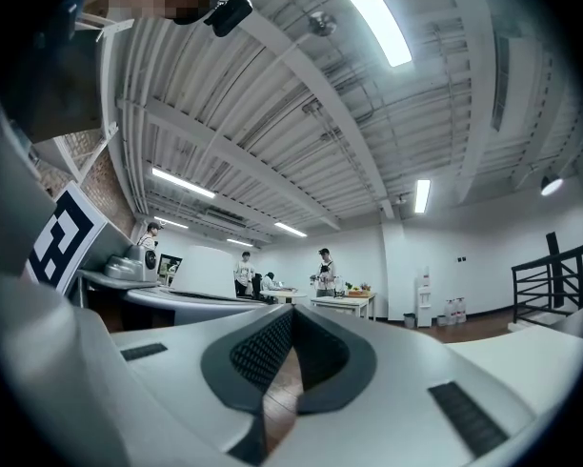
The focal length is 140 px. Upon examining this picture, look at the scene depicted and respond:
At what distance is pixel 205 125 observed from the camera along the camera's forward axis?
5.060 ft

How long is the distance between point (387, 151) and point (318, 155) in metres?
1.09

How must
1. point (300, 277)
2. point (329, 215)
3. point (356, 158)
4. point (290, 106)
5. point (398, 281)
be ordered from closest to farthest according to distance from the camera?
1. point (290, 106)
2. point (356, 158)
3. point (398, 281)
4. point (329, 215)
5. point (300, 277)

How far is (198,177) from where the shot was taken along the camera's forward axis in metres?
2.67

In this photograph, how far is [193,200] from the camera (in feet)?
11.41

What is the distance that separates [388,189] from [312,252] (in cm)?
285.5

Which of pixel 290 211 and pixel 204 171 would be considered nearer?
pixel 204 171

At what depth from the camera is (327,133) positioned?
1.70m

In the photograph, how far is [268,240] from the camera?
5795 mm

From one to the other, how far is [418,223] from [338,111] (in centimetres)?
319.0

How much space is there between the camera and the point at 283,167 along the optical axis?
2397mm

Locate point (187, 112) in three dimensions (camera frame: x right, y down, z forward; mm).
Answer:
(-1427, -1630, 1329)

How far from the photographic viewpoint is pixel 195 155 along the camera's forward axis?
2085 mm

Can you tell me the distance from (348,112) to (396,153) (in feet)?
4.17

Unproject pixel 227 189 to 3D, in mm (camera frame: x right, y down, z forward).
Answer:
(-1494, -1024, 3081)

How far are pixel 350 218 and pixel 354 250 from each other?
953mm

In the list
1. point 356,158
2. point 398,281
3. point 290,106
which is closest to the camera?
point 290,106

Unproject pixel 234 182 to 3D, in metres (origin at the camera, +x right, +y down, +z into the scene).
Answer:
(-1.217, -1.089, 2.854)

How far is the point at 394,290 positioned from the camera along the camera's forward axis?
2.70 meters

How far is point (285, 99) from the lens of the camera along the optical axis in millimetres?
1293

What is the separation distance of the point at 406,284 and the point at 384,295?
0.61 m

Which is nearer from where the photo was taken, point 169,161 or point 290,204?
point 169,161

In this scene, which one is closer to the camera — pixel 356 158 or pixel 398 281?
pixel 356 158
